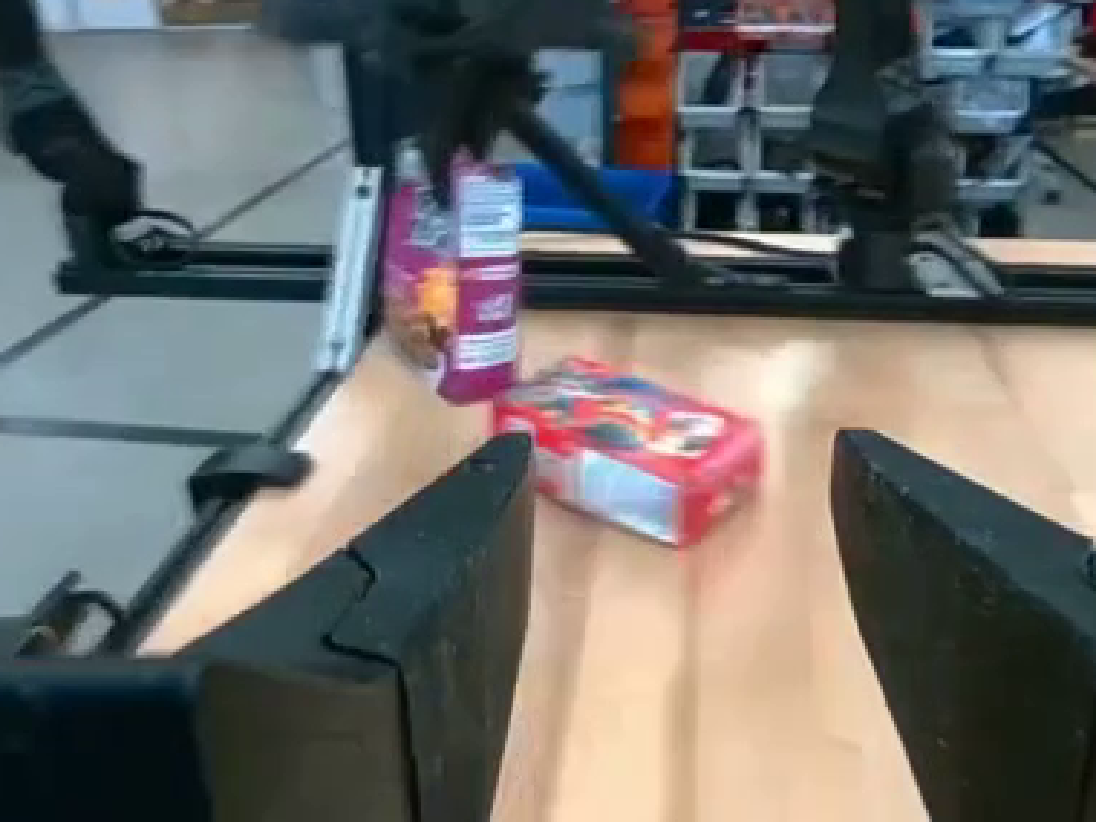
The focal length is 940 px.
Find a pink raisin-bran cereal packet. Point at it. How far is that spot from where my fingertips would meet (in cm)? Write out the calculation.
Where the fingertips would meet: at (680, 468), depth ≈ 10.9 cm
Pink raisin-bran cereal packet: at (454, 249), depth ≈ 44.7 cm
Ahead = object depth - fingertip depth = 44.7 - 10.9 = 33.8 cm
Right of the fingertips ≈ -7.5 cm
Down from the fingertips ≈ -4.7 cm
Total distance = √(ahead² + right² + down²) = √(33.8² + (-7.5)² + (-4.7)²) = 34.9 cm
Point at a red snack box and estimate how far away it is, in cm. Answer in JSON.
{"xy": [647, 457], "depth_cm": 44.7}
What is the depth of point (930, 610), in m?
0.08
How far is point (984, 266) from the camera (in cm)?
68.5
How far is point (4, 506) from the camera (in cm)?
189.4
